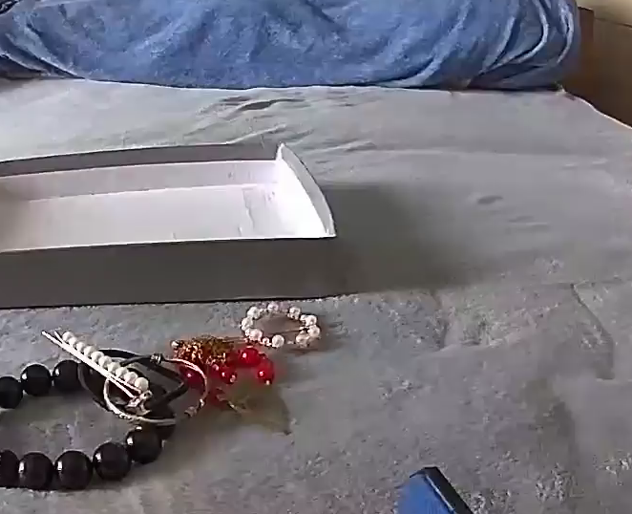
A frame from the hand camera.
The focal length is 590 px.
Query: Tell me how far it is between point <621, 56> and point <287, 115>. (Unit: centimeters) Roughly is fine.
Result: It comes to 139 cm.
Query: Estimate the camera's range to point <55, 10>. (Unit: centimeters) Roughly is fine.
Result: Estimated at 106 cm.
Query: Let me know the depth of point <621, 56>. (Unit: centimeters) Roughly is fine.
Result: Roughly 159 cm from the viewpoint.
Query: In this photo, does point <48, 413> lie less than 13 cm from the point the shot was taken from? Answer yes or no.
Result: no
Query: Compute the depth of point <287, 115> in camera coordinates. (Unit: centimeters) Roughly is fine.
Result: Depth: 75 cm.
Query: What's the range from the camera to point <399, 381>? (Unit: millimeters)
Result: About 265 mm from the camera.
